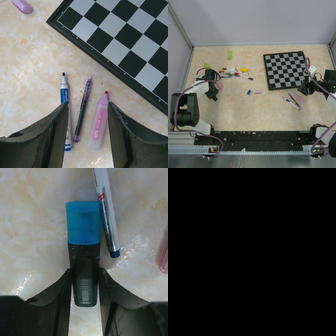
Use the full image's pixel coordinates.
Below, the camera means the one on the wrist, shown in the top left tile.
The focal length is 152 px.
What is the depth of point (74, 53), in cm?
29.3
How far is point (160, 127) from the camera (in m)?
0.259
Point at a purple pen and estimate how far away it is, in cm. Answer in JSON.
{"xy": [83, 105], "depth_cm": 27.2}
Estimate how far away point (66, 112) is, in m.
0.130
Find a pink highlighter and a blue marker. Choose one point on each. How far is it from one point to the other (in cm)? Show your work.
Pink highlighter: at (99, 120), depth: about 25.8 cm
Blue marker: at (64, 95), depth: about 27.1 cm
Gap in the image plane: about 7.4 cm
Depth gap = 27.1 - 25.8 = 1.3 cm
Distance = sqrt(gap in the image plane^2 + depth gap^2) = sqrt(7.4^2 + 1.3^2) = 7.5 cm
